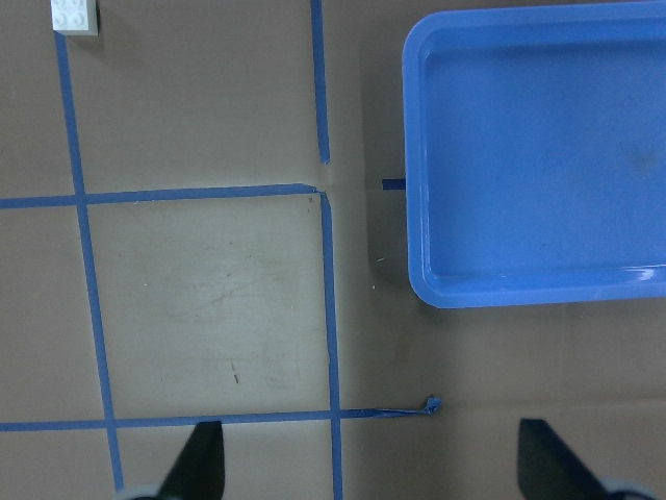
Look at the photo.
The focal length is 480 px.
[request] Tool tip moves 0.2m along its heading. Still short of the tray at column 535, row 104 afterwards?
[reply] Yes
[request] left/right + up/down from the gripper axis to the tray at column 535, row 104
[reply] 0.174m right; 0.162m up
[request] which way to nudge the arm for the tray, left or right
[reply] Right
